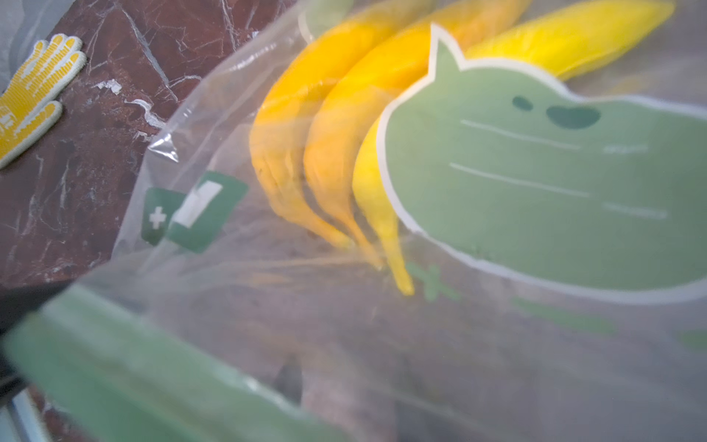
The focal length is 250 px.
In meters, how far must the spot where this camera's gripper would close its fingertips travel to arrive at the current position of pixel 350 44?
0.169

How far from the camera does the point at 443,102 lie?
0.418 ft

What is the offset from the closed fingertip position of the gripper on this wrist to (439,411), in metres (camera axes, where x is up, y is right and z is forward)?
(-0.037, 0.046, 0.028)

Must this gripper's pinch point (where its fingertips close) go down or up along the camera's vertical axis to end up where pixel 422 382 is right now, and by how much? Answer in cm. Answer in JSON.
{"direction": "down", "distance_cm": 2.6}

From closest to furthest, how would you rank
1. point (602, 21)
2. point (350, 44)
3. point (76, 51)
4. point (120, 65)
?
point (602, 21) → point (350, 44) → point (120, 65) → point (76, 51)

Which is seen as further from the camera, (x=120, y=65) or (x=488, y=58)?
(x=120, y=65)

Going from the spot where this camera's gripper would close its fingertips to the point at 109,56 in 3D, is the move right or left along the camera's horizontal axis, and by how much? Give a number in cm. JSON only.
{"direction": "left", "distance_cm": 29.0}

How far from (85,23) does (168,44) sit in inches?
7.48

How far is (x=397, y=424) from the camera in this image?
0.124m

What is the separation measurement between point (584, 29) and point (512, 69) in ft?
0.107

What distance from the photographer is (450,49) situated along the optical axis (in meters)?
0.129

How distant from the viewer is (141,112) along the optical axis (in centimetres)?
25.7

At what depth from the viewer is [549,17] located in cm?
12.1

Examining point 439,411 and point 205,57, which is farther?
point 205,57

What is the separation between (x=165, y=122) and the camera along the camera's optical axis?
0.243 metres

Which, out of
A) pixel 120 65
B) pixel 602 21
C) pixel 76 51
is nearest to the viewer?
pixel 602 21

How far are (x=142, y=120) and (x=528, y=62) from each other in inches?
12.76

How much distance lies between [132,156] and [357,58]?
0.235 meters

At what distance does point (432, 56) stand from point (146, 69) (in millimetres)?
313

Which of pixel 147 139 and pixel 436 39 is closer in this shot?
pixel 436 39

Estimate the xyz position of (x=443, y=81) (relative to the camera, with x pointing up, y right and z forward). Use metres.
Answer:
(0.068, 0.050, 0.128)

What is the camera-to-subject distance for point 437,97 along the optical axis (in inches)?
5.05

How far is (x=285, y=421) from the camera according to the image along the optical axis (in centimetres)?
6.8

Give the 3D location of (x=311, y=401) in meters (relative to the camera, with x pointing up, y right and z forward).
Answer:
(-0.093, -0.019, 0.138)

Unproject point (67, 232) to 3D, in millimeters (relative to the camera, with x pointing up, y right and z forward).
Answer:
(-8, -267, 238)

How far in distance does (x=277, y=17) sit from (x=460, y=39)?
189 mm

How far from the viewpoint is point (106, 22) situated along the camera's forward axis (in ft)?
1.077
